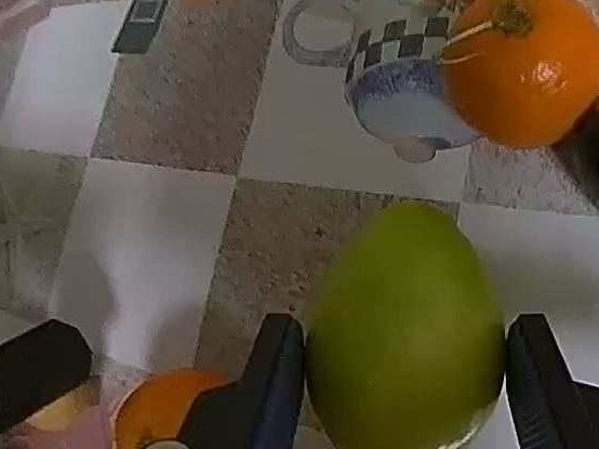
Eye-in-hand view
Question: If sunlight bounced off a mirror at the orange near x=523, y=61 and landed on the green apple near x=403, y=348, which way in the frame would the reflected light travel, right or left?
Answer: Left.

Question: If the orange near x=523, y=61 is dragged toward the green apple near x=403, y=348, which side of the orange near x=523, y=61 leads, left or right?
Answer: Left.

